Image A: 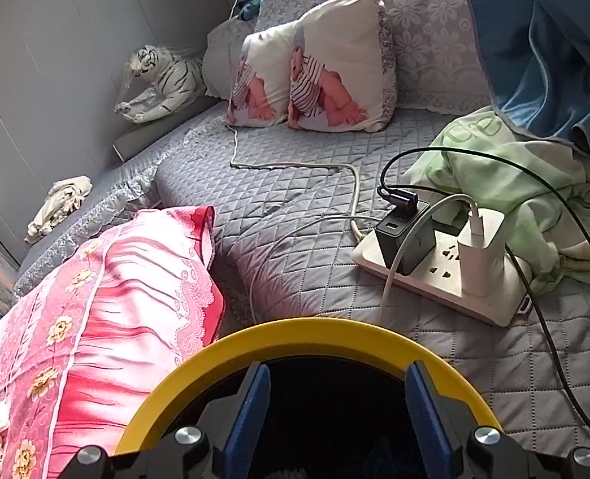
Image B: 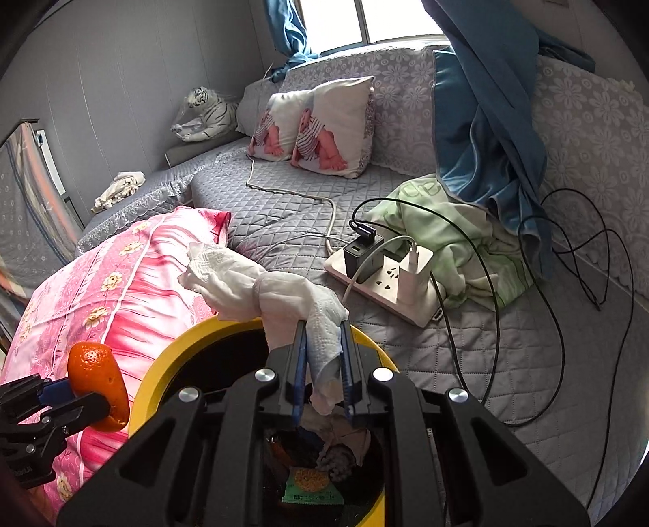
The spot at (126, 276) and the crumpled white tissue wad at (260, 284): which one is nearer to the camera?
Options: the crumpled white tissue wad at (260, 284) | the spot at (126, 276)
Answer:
the crumpled white tissue wad at (260, 284)
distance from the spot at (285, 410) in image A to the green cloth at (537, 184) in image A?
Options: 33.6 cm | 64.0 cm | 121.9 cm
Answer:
33.6 cm
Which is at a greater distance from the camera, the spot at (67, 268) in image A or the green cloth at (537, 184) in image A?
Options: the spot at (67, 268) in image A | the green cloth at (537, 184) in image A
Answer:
the spot at (67, 268) in image A
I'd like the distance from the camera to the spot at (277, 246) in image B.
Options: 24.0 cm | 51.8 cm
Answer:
51.8 cm
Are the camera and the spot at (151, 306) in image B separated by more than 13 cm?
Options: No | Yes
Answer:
Yes
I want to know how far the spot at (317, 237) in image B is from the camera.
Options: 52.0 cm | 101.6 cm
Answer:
52.0 cm
